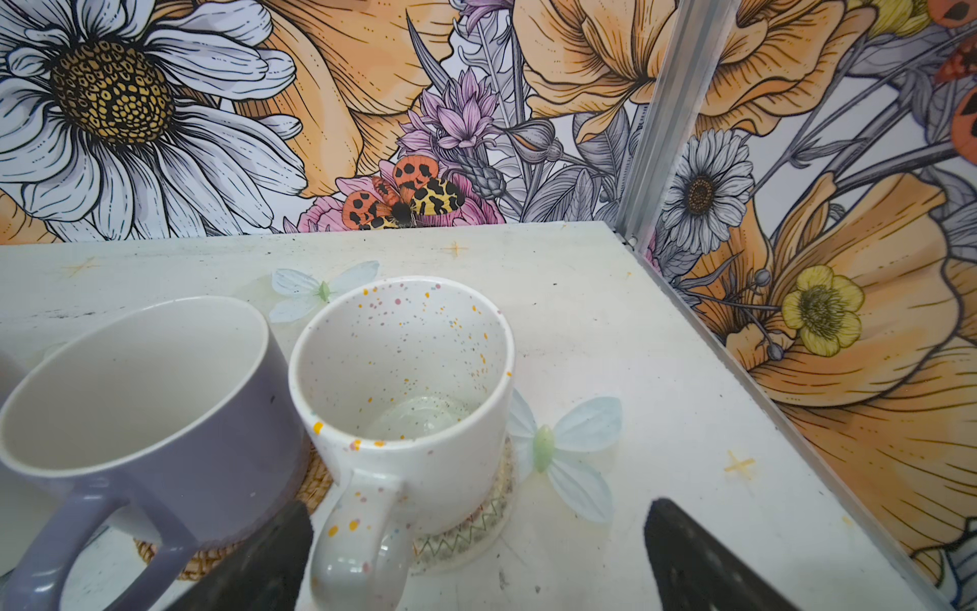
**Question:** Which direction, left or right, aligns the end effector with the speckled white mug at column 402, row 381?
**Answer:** Left.

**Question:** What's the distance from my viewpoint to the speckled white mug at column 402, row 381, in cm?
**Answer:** 20.9 cm.

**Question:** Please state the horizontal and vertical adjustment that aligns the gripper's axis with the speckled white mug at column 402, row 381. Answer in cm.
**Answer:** Left by 4.8 cm and down by 3.7 cm.

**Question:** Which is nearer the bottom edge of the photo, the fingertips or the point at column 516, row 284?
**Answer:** The fingertips.

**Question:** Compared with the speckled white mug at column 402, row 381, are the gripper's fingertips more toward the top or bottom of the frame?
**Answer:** Bottom.

